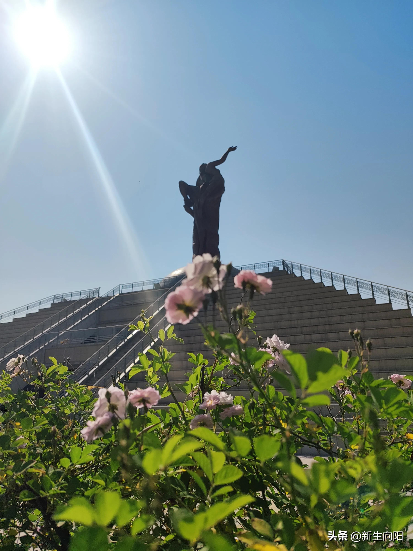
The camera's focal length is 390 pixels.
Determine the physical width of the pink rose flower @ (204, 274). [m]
0.050m.
